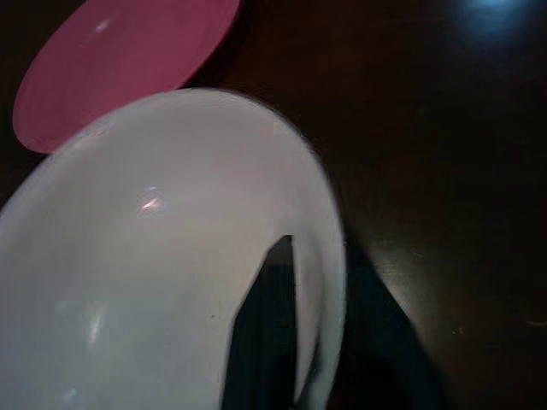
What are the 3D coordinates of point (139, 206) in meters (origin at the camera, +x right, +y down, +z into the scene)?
(-0.062, 0.003, 0.158)

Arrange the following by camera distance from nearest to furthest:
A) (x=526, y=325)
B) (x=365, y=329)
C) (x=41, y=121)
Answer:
1. (x=365, y=329)
2. (x=526, y=325)
3. (x=41, y=121)

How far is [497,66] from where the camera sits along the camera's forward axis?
14.6 cm

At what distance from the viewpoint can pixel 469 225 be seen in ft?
0.406

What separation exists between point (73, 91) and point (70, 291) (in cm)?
19.8

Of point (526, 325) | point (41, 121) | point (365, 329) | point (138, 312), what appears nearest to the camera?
point (365, 329)

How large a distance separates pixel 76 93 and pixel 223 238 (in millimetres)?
218

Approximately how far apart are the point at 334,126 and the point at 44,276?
145mm

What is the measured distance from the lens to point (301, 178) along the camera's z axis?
3.61 inches

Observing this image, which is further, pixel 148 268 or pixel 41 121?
pixel 41 121

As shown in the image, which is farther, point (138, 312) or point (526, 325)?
point (138, 312)

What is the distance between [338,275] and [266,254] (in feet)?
0.069

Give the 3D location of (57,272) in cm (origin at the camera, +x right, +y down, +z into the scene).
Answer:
(-9.4, 3.2, 14.8)

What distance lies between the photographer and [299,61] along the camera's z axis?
194mm

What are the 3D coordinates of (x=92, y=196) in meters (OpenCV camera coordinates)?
(-0.082, -0.001, 0.155)

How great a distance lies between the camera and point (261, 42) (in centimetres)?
21.1

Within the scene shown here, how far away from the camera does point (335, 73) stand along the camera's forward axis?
181mm

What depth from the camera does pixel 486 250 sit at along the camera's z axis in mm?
118

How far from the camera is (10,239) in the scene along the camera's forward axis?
0.143 metres

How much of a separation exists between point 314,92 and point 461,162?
0.267 feet

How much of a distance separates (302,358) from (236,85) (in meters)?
0.167

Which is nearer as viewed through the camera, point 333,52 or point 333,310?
point 333,310

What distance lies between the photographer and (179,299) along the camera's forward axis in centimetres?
14.1
